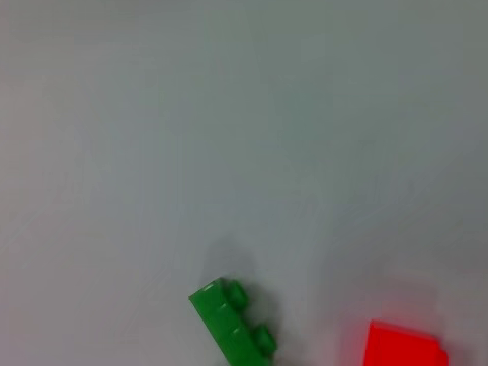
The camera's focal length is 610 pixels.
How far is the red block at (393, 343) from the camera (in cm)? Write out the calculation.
True span ≈ 2.2 cm
Edges: (367, 343), (439, 343)
Apparent span = 439 − 367 = 72 px
Depth = focal length × true span ÷ apparent span = 610 × 2.2 ÷ 72 = 18.6 cm
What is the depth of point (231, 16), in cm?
21.5
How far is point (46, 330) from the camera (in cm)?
20.2
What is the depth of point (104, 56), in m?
0.215
